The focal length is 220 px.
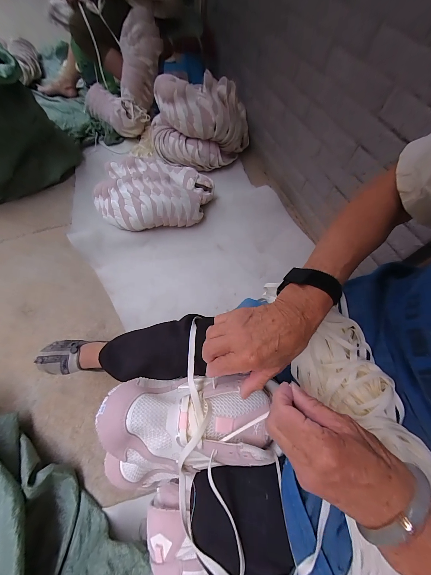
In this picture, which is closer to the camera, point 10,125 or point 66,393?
point 66,393

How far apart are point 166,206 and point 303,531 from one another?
81.3 cm

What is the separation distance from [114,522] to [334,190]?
109.6cm

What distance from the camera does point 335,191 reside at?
2.405 feet

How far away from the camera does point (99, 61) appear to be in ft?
3.839

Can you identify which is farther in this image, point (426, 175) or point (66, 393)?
point (66, 393)

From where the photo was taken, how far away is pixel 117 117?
1.078m

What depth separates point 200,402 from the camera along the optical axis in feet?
0.860

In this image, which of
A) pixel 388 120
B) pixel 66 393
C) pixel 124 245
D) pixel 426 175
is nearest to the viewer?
pixel 426 175

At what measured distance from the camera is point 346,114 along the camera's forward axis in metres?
0.610

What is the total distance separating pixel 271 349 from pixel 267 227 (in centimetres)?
76.3

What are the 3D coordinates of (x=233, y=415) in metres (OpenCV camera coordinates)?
(0.021, 0.148, 0.259)

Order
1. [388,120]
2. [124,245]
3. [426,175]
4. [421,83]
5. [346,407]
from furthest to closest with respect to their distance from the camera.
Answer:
[124,245] > [388,120] > [421,83] > [346,407] > [426,175]

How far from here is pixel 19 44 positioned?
58.95 inches

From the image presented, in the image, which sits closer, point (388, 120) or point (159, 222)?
point (388, 120)

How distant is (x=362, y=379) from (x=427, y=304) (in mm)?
112

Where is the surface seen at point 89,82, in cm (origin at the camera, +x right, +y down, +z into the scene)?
(-72.0, -116.5, 128.0)

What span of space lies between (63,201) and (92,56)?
824 millimetres

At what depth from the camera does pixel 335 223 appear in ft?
0.922

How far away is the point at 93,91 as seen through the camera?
45.51 inches

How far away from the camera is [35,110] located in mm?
942

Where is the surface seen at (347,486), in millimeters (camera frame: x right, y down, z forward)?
(93, 140, 159)

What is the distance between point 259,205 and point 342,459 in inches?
36.85
